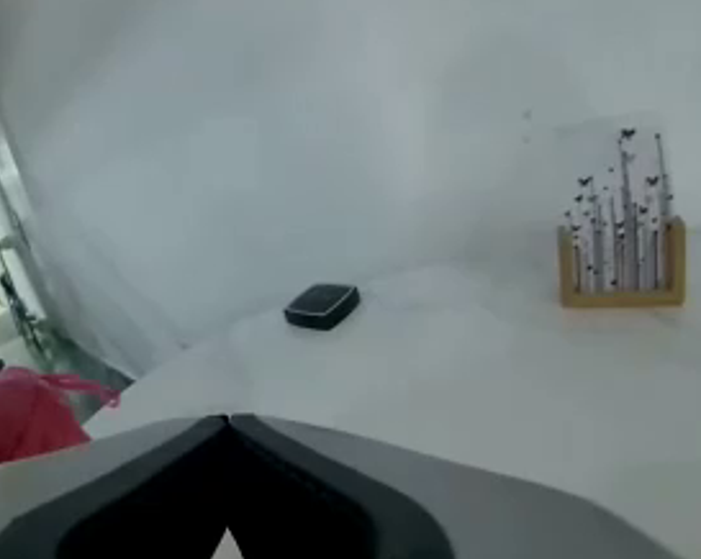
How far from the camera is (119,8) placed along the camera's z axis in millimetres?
594

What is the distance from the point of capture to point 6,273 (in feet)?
7.715

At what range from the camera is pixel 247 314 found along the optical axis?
2.822 ft

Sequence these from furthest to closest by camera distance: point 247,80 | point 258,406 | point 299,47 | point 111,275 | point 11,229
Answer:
point 11,229
point 111,275
point 247,80
point 299,47
point 258,406

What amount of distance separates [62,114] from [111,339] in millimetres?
1137

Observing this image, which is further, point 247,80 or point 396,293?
point 247,80

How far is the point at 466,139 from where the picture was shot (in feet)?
1.471

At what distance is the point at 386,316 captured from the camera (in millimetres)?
409

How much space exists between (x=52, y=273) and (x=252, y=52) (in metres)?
2.091

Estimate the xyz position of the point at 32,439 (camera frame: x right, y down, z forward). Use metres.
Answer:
(-0.167, 0.097, 0.162)

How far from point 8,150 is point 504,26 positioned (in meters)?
2.254

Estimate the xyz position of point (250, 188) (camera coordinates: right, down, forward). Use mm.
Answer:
(-177, -164, 667)

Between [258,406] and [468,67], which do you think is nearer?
[258,406]

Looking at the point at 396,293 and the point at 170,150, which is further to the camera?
the point at 170,150

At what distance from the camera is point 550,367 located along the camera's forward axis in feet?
0.948

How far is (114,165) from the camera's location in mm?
890

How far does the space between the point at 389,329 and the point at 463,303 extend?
78 millimetres

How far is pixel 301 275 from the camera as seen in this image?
2.314ft

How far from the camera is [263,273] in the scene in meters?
0.763

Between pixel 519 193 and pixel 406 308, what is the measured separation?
192mm

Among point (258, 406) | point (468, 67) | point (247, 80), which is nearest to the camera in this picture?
point (258, 406)

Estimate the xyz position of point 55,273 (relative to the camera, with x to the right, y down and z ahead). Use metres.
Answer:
(-1.661, 0.011, 1.788)

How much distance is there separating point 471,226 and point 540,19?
0.252 metres
